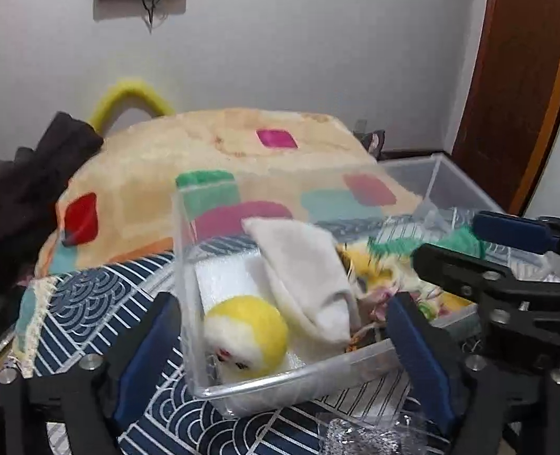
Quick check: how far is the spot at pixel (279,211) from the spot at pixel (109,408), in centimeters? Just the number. 22.4
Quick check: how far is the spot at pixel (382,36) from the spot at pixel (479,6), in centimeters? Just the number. 91.3
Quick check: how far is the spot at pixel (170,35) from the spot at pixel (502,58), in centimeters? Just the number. 197.6
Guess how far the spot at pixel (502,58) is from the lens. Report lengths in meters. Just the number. 1.512
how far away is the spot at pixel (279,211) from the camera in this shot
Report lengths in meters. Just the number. 0.275
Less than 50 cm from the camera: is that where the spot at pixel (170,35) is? No
